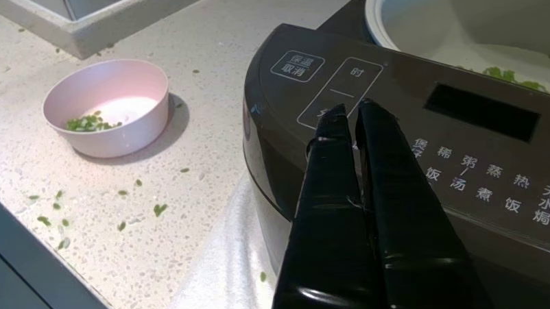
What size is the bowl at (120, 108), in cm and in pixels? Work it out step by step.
True size ≈ 11.9 cm
Edges: (42, 108), (168, 108)
Size in the image = 168 − 42 = 126 px
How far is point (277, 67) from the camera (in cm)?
20.5
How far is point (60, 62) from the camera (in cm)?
55.4
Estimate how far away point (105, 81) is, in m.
0.479
